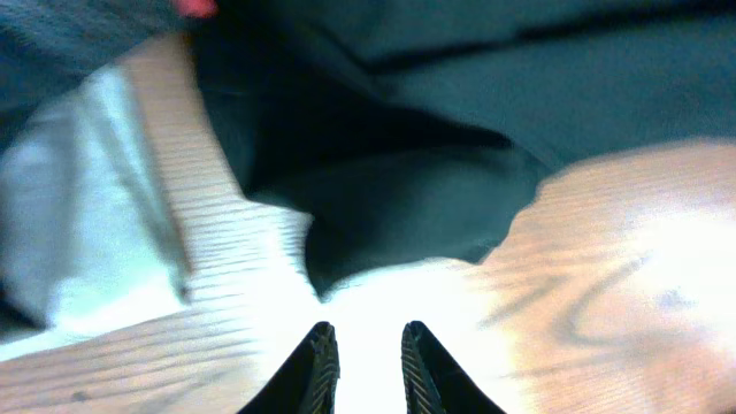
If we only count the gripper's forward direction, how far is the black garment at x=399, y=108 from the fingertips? Estimated 128 mm.
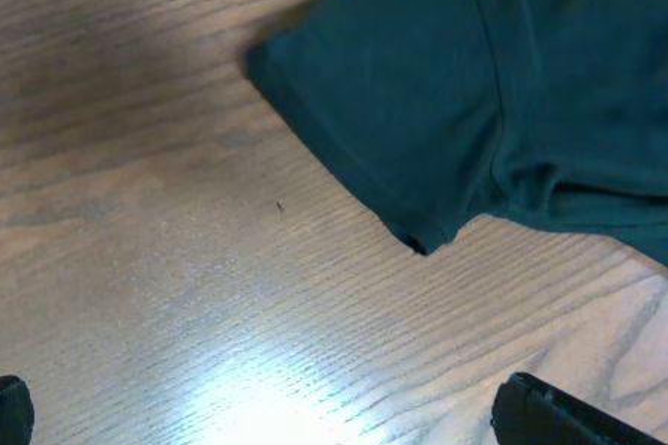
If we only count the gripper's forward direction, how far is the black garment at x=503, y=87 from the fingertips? Estimated 230 mm.
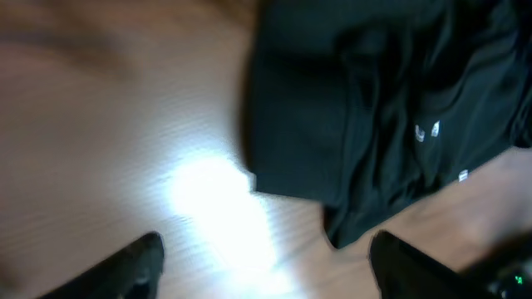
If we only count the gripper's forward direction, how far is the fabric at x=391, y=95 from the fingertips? Estimated 94 mm.
